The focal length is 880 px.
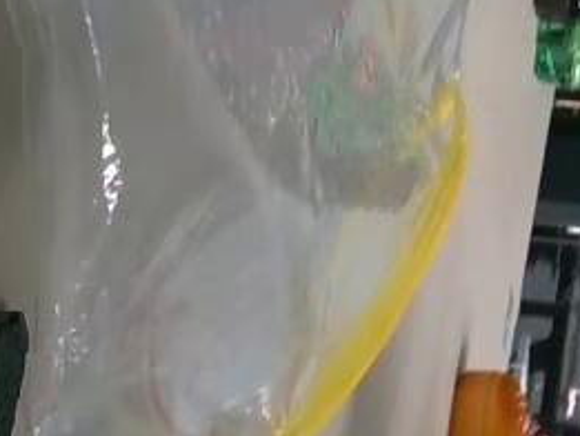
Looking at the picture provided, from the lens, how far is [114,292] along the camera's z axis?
114 millimetres

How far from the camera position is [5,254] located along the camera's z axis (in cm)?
9.5

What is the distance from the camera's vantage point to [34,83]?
0.09 meters

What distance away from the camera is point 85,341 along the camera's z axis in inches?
4.29

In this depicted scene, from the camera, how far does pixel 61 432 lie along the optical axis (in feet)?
0.35

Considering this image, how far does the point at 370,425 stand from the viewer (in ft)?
0.84

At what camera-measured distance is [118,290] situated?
115 mm

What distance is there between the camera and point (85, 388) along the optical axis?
0.360 ft
